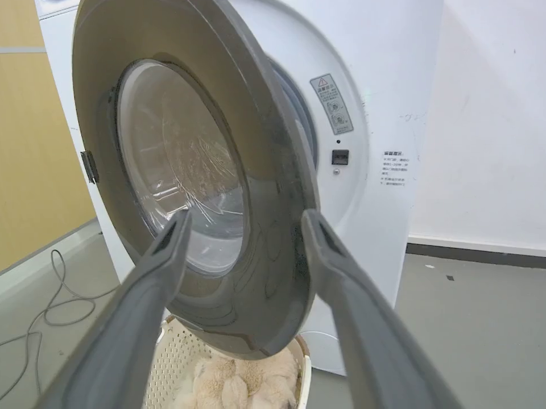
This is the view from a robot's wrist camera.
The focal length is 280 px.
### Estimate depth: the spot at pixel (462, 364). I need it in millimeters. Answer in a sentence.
From the viewpoint of this photo, the spot at pixel (462, 364) is 633 millimeters away.

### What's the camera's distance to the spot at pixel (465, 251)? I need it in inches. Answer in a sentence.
The camera sees the spot at pixel (465, 251) at a depth of 35.8 inches.

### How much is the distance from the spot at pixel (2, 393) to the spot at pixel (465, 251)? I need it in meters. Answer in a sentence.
Measured in 3D, the distance from the spot at pixel (2, 393) to the spot at pixel (465, 251) is 1.303 meters.

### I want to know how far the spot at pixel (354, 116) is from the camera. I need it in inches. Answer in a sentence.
The z-distance from the camera to the spot at pixel (354, 116) is 14.9 inches.

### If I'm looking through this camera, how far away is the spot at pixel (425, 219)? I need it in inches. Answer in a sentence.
The spot at pixel (425, 219) has a depth from the camera of 35.6 inches.

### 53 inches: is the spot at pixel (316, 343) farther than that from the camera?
nope

